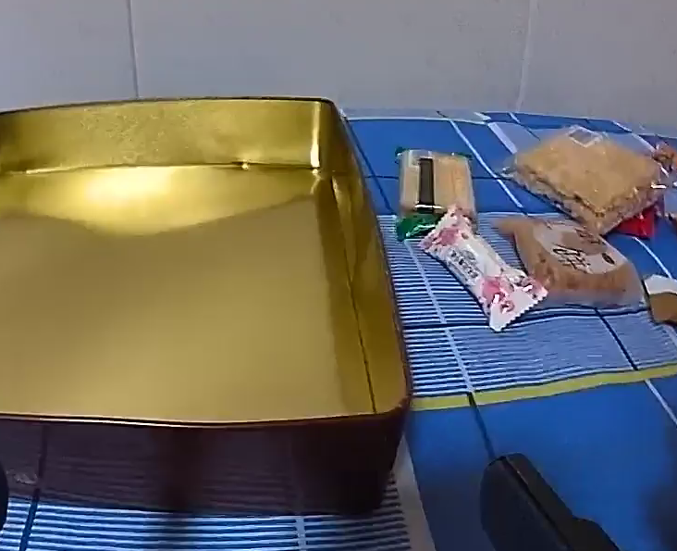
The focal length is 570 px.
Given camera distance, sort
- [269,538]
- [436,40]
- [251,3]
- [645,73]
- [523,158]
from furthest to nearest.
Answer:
[645,73] > [436,40] > [251,3] > [523,158] > [269,538]

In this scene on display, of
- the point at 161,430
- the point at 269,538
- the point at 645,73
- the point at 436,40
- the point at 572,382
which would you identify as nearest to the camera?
the point at 161,430

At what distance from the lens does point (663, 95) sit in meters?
0.604

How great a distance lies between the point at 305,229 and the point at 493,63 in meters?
0.340

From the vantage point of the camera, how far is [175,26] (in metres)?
0.466

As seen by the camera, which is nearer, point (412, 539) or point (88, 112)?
point (412, 539)

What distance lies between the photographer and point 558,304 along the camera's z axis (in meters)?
0.288

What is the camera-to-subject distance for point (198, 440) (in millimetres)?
148

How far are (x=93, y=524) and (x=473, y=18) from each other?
0.534 metres

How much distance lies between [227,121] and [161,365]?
0.201m

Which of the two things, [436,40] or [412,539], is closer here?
[412,539]

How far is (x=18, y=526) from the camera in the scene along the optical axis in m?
0.159

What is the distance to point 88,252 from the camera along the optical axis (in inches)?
11.74

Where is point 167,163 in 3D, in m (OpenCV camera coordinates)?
(-0.120, -0.080, 0.386)

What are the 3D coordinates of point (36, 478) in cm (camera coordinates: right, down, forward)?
(-9.7, 6.7, 15.8)

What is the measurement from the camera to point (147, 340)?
246 mm

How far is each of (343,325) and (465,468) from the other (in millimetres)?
92

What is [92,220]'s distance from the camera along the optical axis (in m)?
0.326

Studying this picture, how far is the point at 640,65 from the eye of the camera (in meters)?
0.576

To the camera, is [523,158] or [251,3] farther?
[251,3]

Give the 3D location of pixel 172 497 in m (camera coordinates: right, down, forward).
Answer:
(-0.052, 0.072, 0.168)

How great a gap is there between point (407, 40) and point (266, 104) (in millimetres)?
219

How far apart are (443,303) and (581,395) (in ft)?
0.276
